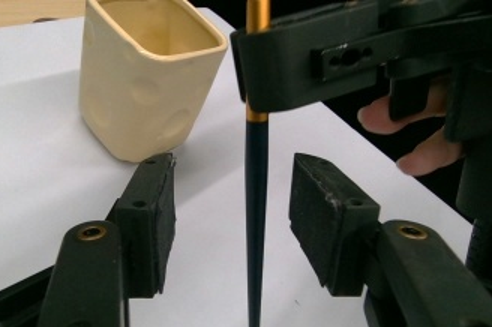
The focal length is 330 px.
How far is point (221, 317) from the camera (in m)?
0.230
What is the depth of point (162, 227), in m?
0.088
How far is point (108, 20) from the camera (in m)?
0.203
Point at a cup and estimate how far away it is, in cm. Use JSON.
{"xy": [158, 71], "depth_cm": 20.3}
